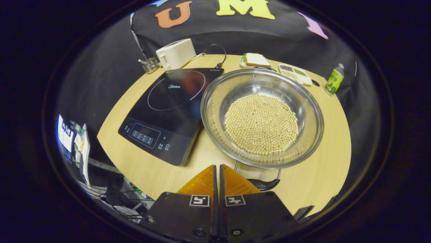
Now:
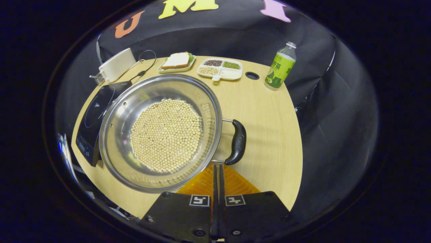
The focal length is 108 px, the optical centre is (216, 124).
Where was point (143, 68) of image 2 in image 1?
[214, 61]
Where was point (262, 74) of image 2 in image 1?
[319, 82]
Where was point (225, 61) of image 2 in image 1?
[293, 68]
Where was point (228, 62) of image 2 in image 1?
[296, 69]
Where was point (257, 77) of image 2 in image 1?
[318, 84]
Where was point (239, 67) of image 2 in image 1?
[306, 75]
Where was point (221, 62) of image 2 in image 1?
[291, 68]
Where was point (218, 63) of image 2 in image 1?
[290, 69]
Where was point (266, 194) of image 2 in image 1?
on the gripper
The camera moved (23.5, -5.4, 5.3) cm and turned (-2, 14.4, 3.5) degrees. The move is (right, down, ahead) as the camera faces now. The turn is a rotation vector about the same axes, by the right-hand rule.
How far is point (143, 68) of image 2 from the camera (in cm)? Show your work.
Match in image 1: (214, 61)
Lens distortion: too large to triangulate
Depth by eye ≈ 40.2 cm
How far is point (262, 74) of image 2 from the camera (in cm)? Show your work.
Match in image 1: (319, 82)
Lens distortion: too large to triangulate
Depth by eye ≈ 38.4 cm
